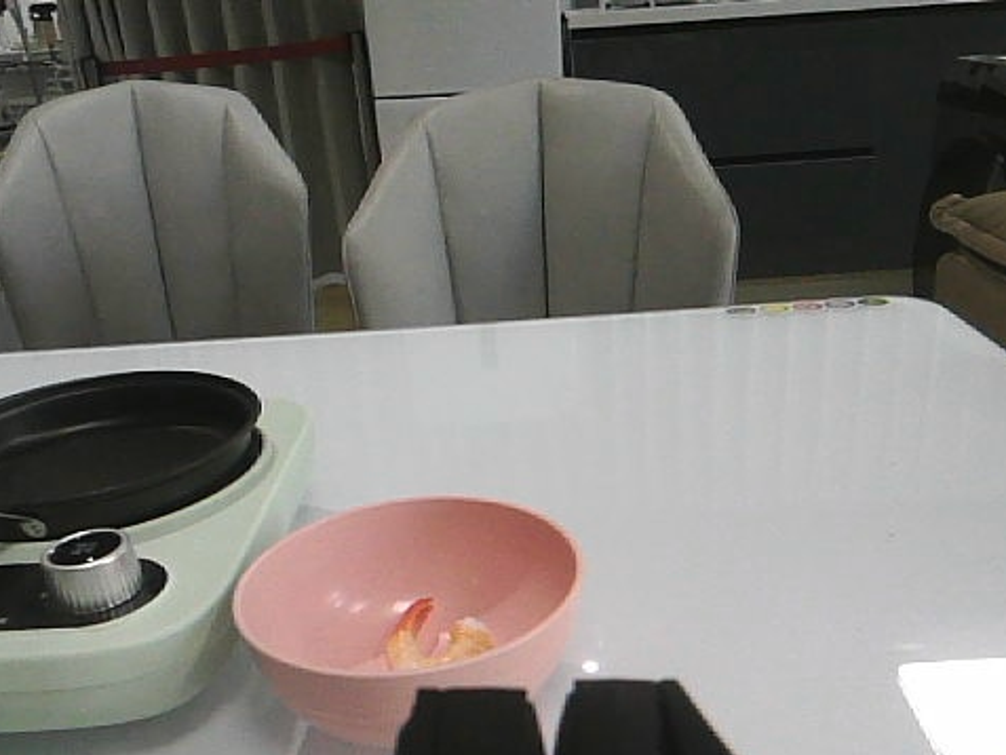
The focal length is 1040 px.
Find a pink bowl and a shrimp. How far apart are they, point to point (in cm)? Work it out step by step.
Pink bowl: at (317, 606), depth ≈ 43.1 cm
Shrimp: at (469, 637), depth ≈ 42.9 cm
Gap across the image ≈ 6.4 cm
Depth gap = 43.1 - 42.9 = 0.2 cm
Total distance = sqrt(gap across the image^2 + depth gap^2) = sqrt(6.4^2 + 0.2^2) = 6.4 cm
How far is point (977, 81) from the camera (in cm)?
197.2
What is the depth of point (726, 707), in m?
0.406
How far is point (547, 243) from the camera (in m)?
1.335
